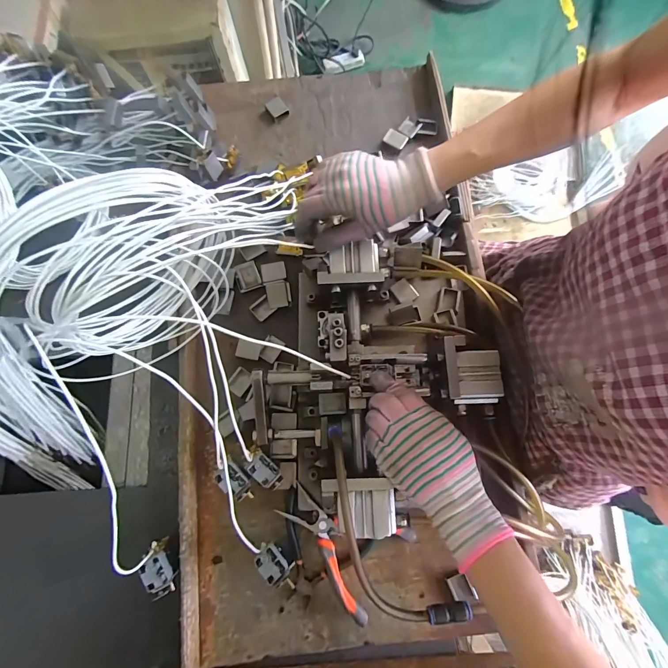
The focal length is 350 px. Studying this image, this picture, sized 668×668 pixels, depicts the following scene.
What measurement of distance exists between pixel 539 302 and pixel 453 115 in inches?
55.03

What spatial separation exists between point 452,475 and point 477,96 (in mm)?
1629

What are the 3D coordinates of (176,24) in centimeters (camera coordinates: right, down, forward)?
(-31.9, -62.8, 70.2)

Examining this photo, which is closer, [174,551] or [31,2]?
[174,551]

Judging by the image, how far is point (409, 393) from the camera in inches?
13.20

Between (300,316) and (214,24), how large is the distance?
668 mm

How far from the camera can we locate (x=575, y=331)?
28.7cm

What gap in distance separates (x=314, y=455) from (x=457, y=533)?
172 millimetres

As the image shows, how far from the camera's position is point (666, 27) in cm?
29.0

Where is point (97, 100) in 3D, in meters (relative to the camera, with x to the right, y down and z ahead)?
(-0.321, -0.318, 0.470)

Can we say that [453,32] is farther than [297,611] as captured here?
Yes

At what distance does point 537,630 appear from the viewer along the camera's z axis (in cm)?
27.3

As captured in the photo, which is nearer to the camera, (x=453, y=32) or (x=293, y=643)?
(x=293, y=643)

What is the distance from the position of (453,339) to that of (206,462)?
1.089 feet

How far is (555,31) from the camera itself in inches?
62.57

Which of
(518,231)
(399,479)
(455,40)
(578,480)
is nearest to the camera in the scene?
(399,479)

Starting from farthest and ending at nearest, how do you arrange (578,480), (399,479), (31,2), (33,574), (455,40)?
(455,40), (31,2), (33,574), (578,480), (399,479)

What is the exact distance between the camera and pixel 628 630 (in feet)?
2.902

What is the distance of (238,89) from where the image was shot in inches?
21.95

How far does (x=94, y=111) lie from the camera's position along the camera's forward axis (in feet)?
1.515

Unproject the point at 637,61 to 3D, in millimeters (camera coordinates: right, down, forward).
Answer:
(272, -244, 310)

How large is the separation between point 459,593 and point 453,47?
1988mm

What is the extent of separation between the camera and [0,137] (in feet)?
1.442
